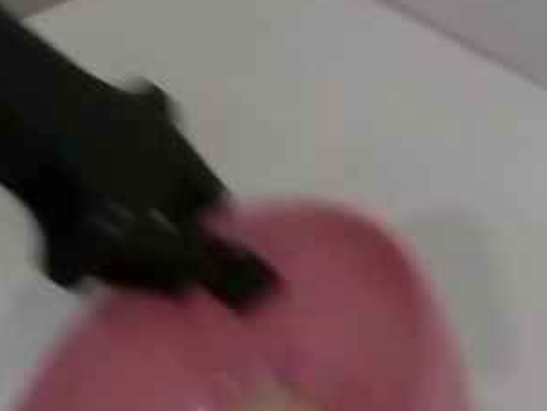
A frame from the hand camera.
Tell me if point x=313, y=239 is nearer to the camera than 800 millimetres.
yes
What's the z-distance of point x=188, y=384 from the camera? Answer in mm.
407 millimetres
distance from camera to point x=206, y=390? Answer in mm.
406 millimetres
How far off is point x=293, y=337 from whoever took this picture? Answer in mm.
399 millimetres
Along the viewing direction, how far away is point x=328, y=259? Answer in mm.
392 millimetres
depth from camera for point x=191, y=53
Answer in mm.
681 millimetres
